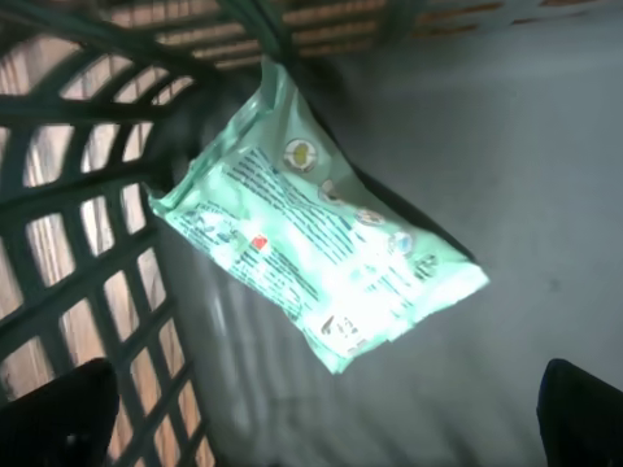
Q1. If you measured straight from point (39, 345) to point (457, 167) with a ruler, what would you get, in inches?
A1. about 6.5 inches

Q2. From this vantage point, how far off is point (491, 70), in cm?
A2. about 16.8 centimetres

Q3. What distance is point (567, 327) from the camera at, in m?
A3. about 0.204 metres

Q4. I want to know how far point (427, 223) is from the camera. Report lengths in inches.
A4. about 7.5 inches

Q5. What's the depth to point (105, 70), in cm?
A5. about 11.2 centimetres

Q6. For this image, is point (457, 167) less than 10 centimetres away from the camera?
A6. no

